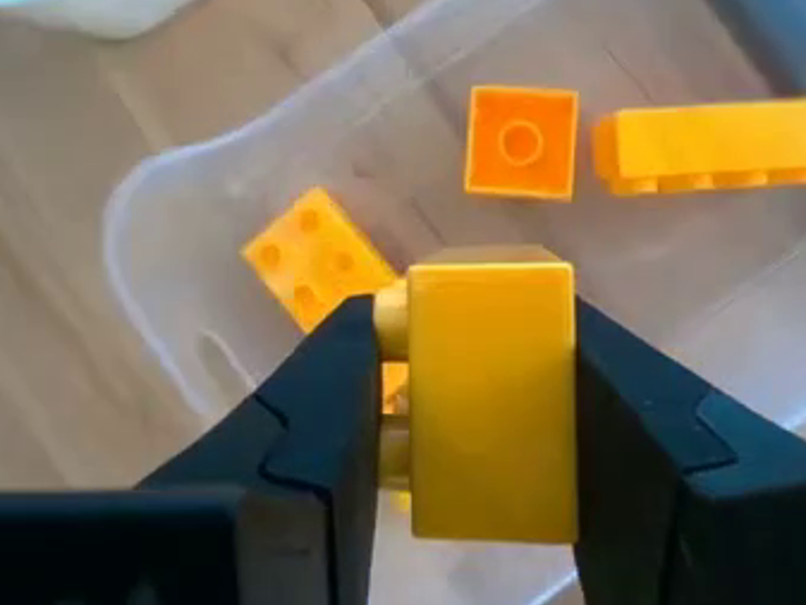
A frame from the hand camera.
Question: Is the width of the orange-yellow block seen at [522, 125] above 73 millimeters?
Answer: No

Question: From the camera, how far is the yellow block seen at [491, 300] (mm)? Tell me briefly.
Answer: About 88 millimeters.

